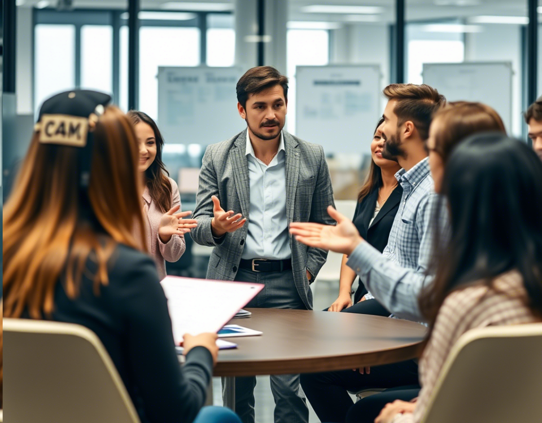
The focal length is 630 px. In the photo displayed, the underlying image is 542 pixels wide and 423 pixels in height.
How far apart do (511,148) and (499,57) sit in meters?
7.76

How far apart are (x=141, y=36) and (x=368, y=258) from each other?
5.12m

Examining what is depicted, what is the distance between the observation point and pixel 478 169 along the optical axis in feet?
3.61

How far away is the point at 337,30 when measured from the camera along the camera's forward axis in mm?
7836

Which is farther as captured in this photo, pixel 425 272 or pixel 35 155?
pixel 425 272

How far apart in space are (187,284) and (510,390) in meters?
0.86

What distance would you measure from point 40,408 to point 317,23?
7.14 metres

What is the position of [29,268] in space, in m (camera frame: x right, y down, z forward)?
(-0.39, 0.09, 1.02)

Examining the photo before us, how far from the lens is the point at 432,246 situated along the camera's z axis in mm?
1246

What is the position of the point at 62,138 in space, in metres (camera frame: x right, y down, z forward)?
(-0.35, -0.12, 1.05)

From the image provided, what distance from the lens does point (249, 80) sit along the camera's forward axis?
2.72 meters

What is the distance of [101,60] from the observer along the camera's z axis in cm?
636

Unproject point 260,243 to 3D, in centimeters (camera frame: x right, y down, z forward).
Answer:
(-4, 14, 268)

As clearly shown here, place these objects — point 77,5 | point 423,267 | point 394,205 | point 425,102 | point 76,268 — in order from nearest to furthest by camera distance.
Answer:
1. point 76,268
2. point 423,267
3. point 425,102
4. point 394,205
5. point 77,5

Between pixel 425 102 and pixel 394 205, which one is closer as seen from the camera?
pixel 425 102

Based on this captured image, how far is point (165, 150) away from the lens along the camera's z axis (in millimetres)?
5656

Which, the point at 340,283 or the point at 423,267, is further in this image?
the point at 340,283

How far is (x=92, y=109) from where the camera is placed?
1077 millimetres

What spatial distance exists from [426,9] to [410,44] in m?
1.09

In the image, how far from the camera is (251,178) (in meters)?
2.79

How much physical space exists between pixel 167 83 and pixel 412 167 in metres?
3.89

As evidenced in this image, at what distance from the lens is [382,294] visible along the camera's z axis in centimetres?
151

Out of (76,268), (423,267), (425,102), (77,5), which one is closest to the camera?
(76,268)
